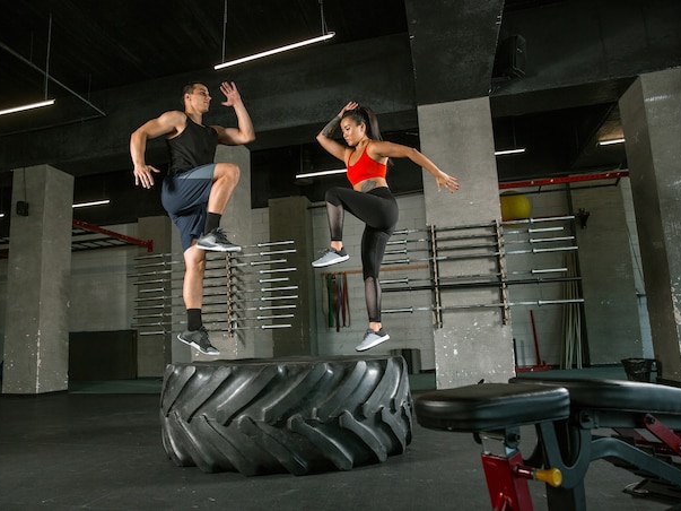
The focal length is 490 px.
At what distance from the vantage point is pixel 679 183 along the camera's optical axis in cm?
478

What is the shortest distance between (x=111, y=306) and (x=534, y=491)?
10.7 metres

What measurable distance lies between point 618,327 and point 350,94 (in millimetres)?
5928

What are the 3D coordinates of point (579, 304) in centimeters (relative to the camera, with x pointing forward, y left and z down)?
(844, -412, 84)

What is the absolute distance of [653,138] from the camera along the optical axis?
4.90 metres

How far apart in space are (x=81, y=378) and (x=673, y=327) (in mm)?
9886

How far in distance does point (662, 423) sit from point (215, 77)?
617 centimetres

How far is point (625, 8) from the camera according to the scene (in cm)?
523

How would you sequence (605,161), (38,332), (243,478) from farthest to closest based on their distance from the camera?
1. (605,161)
2. (38,332)
3. (243,478)

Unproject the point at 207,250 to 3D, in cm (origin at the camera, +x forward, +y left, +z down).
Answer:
(251, 69, -3)

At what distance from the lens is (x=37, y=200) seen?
689cm

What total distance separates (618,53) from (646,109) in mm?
686

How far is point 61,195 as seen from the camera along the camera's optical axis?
719 cm

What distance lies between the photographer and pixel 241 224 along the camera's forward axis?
20.0 feet

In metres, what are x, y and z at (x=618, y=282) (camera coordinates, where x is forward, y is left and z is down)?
(8.26, -4.67, 0.45)

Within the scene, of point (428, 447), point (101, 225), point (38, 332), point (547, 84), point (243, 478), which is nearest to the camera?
point (243, 478)

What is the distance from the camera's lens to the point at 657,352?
508cm

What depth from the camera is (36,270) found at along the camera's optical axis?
6716mm

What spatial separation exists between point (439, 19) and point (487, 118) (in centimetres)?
147

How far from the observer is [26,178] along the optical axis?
6987 mm

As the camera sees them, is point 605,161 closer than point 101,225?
Yes

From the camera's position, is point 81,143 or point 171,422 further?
point 81,143
